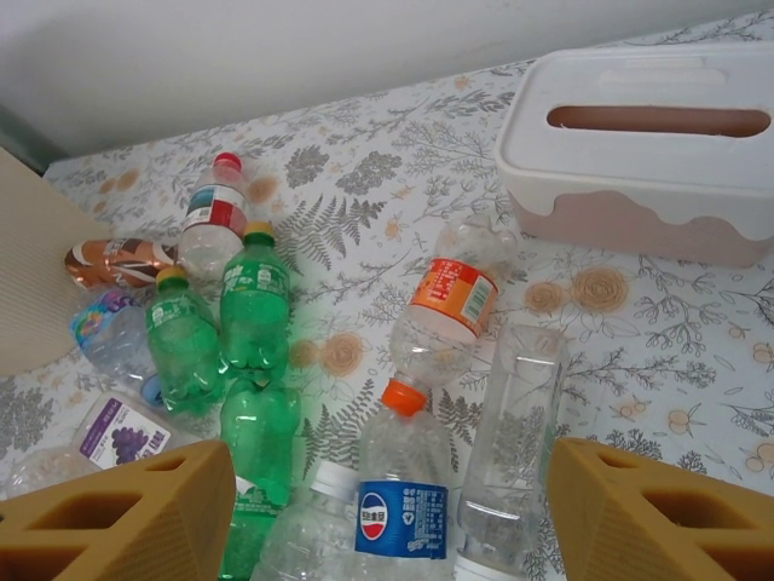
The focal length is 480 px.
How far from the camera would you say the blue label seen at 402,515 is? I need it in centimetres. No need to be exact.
It's roughly 28 centimetres from the lens.

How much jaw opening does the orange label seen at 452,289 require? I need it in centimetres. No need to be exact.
5 centimetres or so.

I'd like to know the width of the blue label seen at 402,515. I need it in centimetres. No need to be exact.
That'd be about 5 centimetres.

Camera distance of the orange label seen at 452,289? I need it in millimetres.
Depth: 340 millimetres.

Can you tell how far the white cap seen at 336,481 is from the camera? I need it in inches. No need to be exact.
Somewhere near 13 inches.

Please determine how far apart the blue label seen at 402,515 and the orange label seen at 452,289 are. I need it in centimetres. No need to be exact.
Roughly 15 centimetres.

